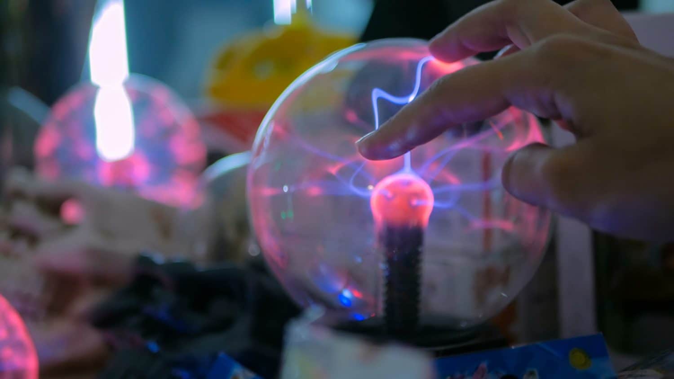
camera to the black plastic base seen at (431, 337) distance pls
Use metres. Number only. 0.340
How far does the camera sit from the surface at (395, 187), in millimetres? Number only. 333
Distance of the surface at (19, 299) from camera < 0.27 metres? no
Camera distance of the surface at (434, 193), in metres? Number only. 0.341
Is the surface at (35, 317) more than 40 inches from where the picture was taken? no
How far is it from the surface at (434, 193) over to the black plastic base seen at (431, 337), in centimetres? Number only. 6.1
